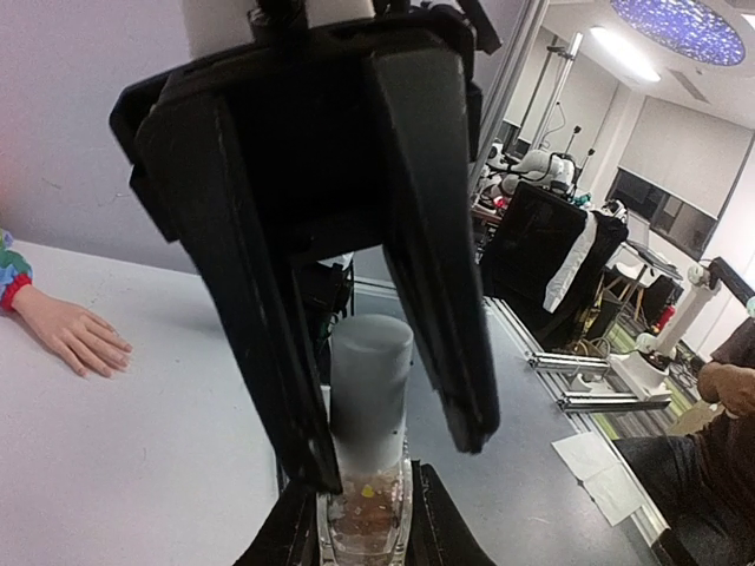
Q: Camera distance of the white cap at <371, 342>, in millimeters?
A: 76 mm
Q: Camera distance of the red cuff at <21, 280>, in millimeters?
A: 420 mm
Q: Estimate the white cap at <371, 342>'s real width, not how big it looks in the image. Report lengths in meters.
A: 0.015 m
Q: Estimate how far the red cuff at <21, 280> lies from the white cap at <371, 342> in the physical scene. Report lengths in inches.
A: 23.5 in
